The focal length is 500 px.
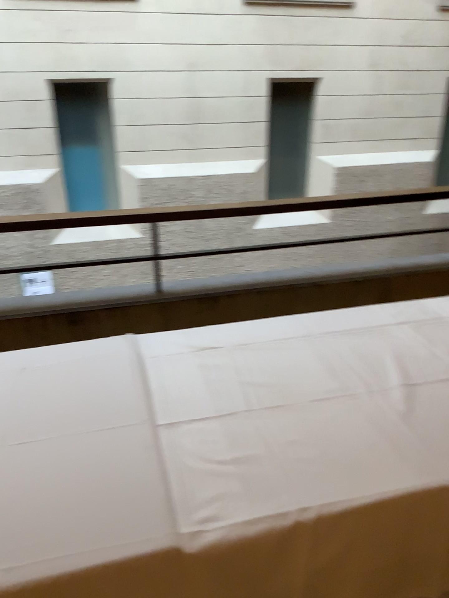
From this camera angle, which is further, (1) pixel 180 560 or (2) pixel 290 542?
(2) pixel 290 542

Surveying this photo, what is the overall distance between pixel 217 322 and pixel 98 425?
1.37 m

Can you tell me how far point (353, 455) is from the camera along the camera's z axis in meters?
1.12

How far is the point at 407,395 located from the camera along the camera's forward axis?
1.33m

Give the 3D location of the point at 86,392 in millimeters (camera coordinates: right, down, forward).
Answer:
(-374, 273, 1351)

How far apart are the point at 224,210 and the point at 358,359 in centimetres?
128

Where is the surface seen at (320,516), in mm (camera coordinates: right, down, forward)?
(192, 444, 981)

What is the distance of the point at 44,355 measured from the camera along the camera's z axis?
1.55 metres

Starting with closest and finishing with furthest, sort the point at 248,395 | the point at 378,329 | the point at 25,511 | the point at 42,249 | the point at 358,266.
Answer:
the point at 25,511
the point at 248,395
the point at 378,329
the point at 42,249
the point at 358,266

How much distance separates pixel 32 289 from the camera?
7.95 feet

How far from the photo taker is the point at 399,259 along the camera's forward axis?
9.75 feet

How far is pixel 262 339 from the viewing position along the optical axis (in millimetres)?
1627

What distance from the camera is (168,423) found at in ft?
4.05

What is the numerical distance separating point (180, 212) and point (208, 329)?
0.98 m

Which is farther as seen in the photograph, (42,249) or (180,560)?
(42,249)

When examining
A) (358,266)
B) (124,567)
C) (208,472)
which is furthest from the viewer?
(358,266)

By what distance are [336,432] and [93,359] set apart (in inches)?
29.5

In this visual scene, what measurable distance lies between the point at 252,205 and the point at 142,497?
1.85 m

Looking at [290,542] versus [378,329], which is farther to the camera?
[378,329]

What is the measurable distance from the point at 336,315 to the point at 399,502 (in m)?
0.80

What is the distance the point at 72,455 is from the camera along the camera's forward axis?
3.67ft

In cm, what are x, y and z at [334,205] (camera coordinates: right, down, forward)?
(60, -47, 269)

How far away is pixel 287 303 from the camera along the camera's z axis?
2705 mm
